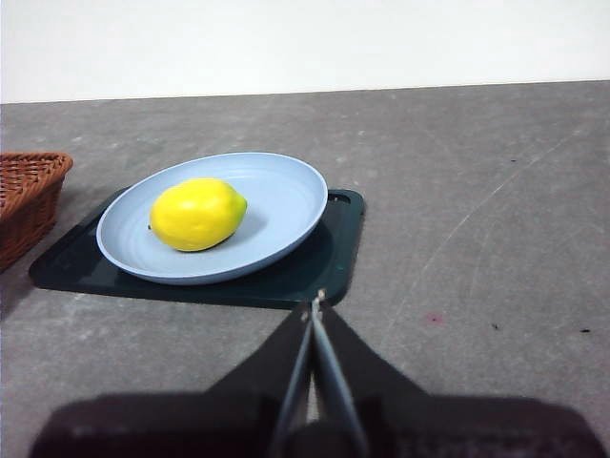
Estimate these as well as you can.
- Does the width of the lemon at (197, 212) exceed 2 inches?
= Yep.
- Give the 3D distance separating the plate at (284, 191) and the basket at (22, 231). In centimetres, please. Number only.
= 23.4
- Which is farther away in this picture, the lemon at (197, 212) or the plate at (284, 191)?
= plate
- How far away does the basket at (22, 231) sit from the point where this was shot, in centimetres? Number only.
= 37.8
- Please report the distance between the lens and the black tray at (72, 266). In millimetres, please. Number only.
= 366
